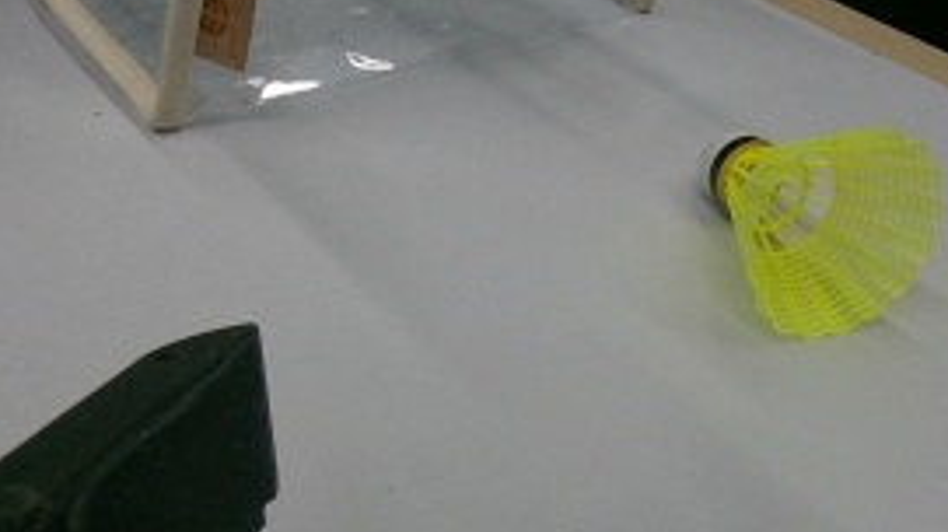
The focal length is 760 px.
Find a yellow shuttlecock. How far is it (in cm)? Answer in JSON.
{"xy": [830, 197], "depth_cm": 24.6}
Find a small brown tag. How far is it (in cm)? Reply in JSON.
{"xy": [229, 15], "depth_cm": 25.7}
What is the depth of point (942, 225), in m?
0.283
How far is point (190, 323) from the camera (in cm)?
20.7
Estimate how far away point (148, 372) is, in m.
0.075
